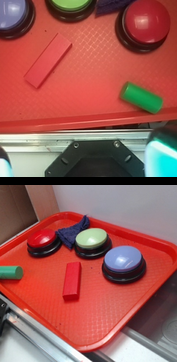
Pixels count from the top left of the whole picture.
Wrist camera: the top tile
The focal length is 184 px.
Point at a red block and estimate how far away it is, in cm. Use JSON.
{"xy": [48, 60], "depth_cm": 28.6}
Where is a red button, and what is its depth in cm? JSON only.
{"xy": [145, 21], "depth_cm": 26.3}
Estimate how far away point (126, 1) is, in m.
0.280
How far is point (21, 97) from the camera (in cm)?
29.8
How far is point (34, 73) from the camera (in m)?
0.286
